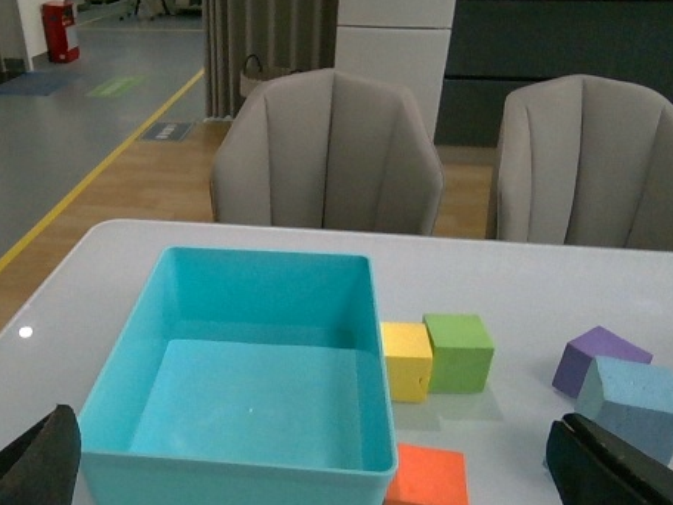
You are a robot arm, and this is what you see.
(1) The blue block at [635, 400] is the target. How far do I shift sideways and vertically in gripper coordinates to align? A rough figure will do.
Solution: right: 11 in, then down: 8 in
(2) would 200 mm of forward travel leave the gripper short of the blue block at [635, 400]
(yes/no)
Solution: yes
